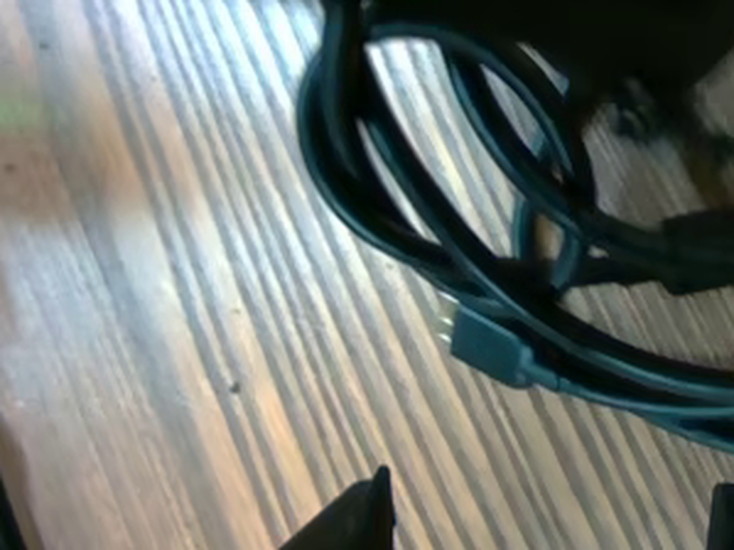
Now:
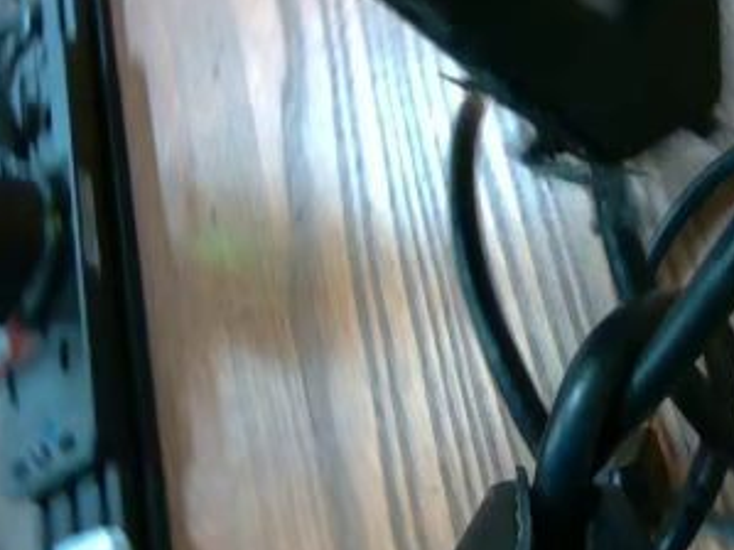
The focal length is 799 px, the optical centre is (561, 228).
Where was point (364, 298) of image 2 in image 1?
[131, 126]
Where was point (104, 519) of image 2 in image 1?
out of view
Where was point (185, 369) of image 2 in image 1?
out of view
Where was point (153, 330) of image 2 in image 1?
out of view
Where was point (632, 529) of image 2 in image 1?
on the gripper
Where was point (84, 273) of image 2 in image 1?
out of view
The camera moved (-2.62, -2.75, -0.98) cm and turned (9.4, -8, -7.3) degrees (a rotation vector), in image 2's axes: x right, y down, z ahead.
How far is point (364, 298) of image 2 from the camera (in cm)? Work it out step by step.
Same point in image 1: (131, 126)
Lens distortion: small
Corrected for the turn = (131, 126) rotated by (-9.4, 8, 7.3) degrees = (277, 217)
Disparity in x = 277 - 364 = -87 px
Pixels from centre = 277 - 561 = -284 px
Depth = (focal length * move right - pixels from centre * move ahead) / disparity = (799 * (-2.62) - (-284) * (-0.98)) / (-87) = (-2093.38 - 278.32) / (-87) = -2371.7 / (-87) = 27.3 cm
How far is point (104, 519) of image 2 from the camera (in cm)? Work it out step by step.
Same point in image 1: out of view, so can't triangulate
Depth by eye ~ 28.7 cm
